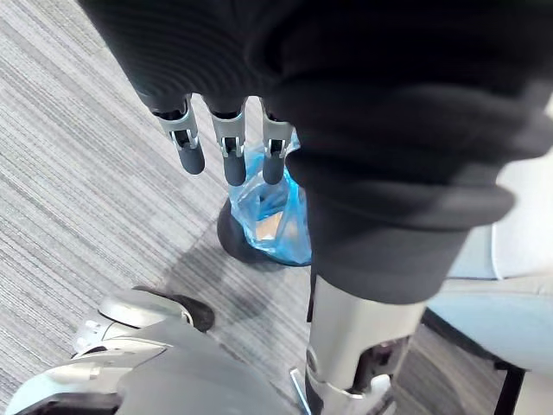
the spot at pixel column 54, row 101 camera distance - 21.3 in
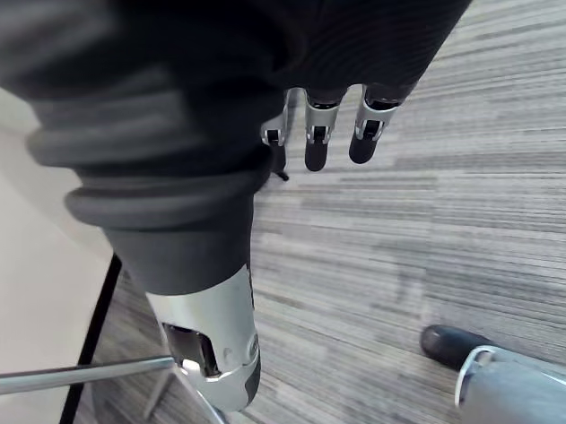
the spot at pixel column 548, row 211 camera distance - 19.7 in
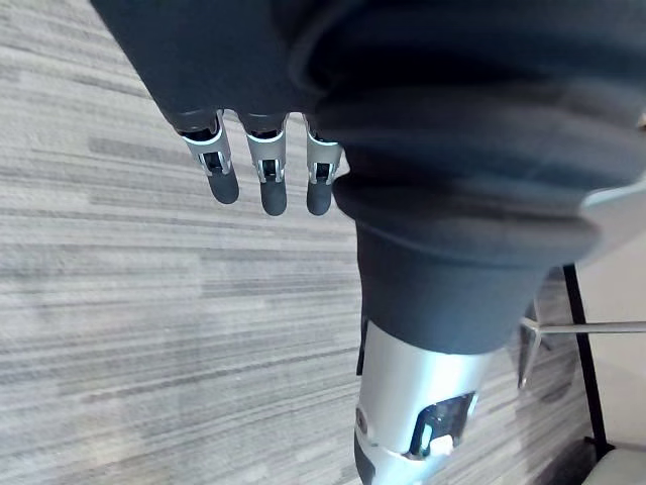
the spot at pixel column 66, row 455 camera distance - 18.0 in
